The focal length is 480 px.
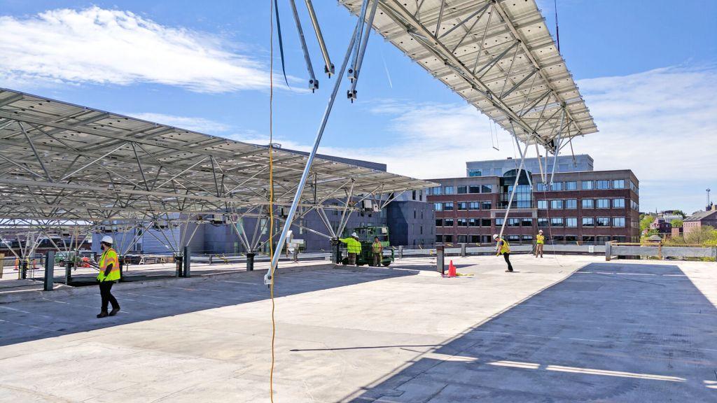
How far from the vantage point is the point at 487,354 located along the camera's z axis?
7.96m

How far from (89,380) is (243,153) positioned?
45.6 feet

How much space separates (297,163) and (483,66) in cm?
952

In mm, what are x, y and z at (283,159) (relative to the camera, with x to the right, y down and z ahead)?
(-3298, -1825, 21062)

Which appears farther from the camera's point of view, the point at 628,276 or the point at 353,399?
the point at 628,276

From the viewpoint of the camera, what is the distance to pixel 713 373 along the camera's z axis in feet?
22.4

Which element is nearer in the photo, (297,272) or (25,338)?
(25,338)

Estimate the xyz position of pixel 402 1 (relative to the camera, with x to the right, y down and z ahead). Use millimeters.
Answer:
(1154, -5288, 12672)

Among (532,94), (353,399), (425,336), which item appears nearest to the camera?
(353,399)

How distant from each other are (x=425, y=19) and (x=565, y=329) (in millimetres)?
8836

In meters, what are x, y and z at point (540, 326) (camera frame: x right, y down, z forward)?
(3.89, 2.68, 10.30)

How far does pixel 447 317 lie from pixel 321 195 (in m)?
24.5

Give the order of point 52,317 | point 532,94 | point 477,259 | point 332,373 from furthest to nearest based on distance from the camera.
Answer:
point 477,259 > point 532,94 > point 52,317 > point 332,373

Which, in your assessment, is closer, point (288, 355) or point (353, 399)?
point (353, 399)

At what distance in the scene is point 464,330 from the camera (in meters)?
9.91

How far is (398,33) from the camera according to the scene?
13688 mm

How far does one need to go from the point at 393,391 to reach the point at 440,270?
56.3ft

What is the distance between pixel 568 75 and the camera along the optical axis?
58.6ft

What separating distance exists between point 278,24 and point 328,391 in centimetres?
573

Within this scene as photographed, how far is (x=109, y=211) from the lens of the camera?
109 feet

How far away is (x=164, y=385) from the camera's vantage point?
6.56 metres

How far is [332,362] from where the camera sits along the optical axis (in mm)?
7617

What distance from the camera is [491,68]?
16.7 m
